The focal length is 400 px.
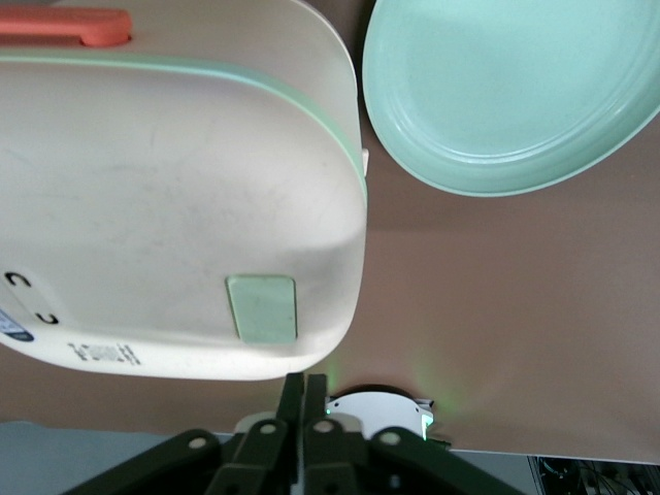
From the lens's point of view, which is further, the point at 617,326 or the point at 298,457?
the point at 617,326

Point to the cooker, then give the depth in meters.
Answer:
[175,196], 0.122 meters

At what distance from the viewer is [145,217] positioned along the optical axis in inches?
4.99

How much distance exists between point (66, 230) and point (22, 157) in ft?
0.086

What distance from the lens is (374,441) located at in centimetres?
10.8

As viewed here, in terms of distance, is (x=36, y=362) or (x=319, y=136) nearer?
(x=319, y=136)

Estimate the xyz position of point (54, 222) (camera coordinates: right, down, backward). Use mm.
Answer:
(-92, -9, -129)

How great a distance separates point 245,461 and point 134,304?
9.2cm

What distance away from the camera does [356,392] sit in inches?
23.88

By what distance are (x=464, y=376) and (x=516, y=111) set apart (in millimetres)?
404

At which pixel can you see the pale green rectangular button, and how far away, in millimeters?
(262, 306), 156 millimeters

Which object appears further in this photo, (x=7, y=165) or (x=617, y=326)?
(x=617, y=326)

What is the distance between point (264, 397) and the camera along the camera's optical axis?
0.640 meters

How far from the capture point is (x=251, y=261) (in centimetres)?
13.9

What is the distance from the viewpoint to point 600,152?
283 mm

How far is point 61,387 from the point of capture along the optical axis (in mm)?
640

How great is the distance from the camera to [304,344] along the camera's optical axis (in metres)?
0.180

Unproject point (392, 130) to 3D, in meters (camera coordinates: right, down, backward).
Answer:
(0.041, -0.084, -0.284)

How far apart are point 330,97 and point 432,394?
55.4 centimetres
